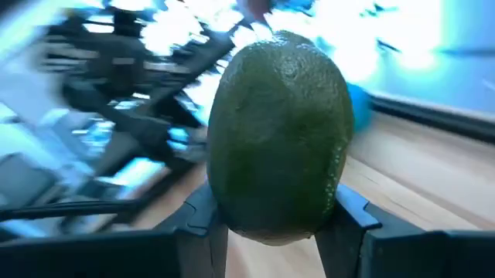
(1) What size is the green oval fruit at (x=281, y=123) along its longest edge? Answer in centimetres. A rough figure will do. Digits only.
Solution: 6
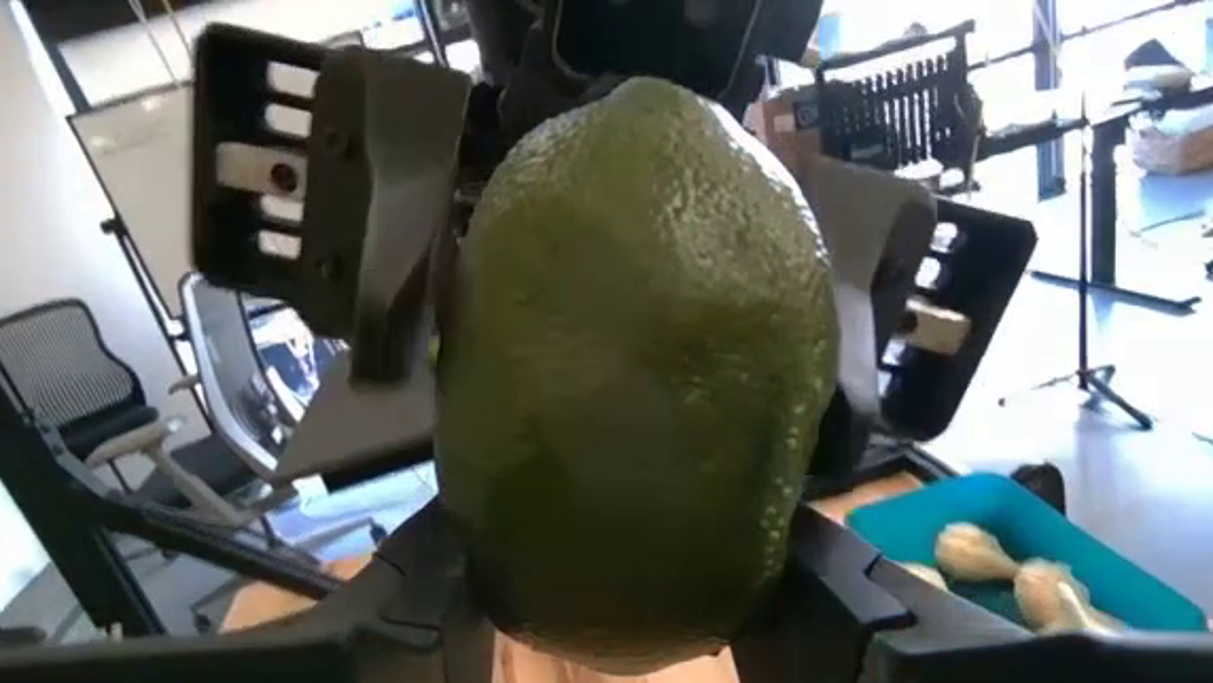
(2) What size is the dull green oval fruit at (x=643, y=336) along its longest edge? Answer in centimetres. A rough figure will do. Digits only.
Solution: 7
